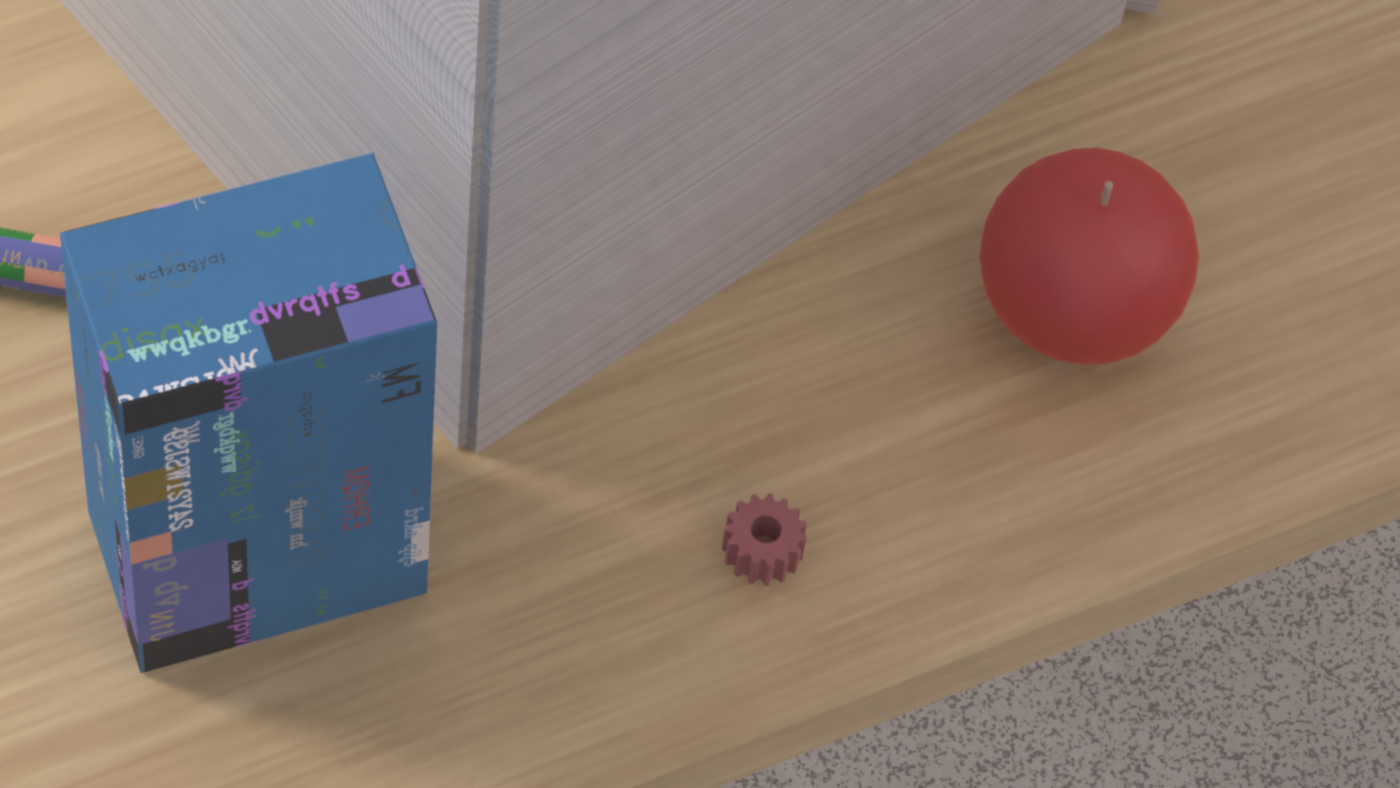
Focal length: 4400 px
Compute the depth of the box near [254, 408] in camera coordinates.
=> About 1.22 m
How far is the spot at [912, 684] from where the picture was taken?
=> About 1.36 m
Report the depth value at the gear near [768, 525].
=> About 1.37 m
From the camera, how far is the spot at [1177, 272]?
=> About 1.37 m
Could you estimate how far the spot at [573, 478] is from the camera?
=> About 1.38 m
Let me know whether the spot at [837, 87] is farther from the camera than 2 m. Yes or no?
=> No
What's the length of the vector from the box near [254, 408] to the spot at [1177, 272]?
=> About 0.32 m
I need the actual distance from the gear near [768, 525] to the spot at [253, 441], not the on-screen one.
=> About 0.20 m
